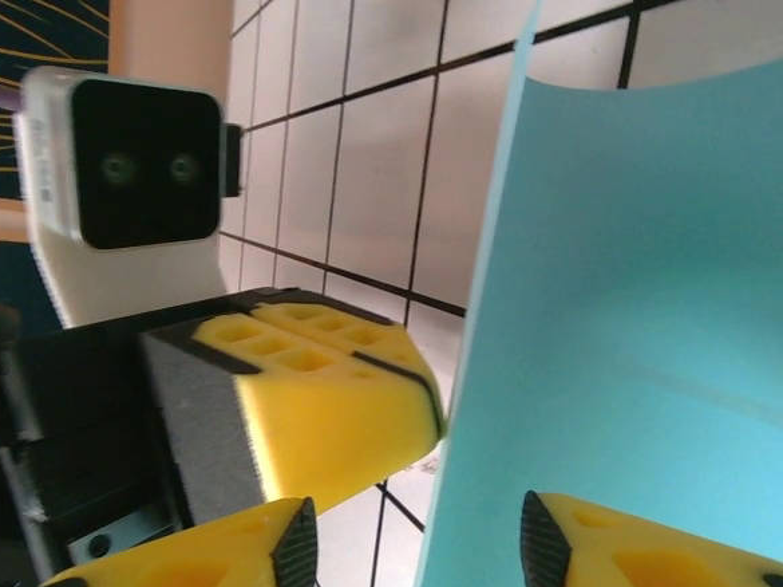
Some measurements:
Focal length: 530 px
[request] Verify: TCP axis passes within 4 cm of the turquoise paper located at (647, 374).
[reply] No
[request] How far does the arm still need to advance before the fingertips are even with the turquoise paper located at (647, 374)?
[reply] About 0.056 m, forward only.
